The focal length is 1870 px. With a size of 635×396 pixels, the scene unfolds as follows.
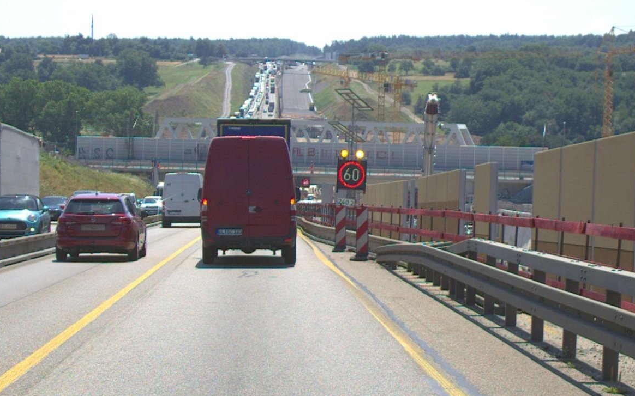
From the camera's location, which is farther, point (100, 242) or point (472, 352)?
point (100, 242)

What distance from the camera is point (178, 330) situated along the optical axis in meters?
20.2

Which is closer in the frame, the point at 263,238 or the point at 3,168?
the point at 263,238

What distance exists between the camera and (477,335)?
1991cm

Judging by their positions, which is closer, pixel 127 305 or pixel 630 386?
pixel 630 386

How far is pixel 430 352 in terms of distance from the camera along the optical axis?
58.2 feet

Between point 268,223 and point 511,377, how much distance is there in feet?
72.6

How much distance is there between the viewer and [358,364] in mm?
16413

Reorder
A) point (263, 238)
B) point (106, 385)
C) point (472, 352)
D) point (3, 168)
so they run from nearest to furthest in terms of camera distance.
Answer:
1. point (106, 385)
2. point (472, 352)
3. point (263, 238)
4. point (3, 168)

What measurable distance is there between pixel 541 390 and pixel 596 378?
1.20 m

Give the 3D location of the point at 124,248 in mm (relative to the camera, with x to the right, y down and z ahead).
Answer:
(-4134, 1067, 39978)

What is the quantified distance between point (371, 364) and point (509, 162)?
4779 centimetres

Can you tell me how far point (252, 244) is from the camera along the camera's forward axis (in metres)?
37.3

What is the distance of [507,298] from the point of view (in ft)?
76.3

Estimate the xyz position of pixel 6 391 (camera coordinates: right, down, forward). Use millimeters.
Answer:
(-2299, 1428, 13780)

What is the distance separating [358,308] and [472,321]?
2787mm

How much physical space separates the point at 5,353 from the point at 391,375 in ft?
12.3

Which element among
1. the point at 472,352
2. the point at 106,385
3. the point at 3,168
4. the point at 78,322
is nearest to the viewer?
the point at 106,385

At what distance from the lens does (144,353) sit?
679 inches

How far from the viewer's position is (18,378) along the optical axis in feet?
48.4

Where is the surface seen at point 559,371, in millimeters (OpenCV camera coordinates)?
(2082, 1485, 16075)

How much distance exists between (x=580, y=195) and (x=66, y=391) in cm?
3524

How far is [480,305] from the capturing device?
2499cm
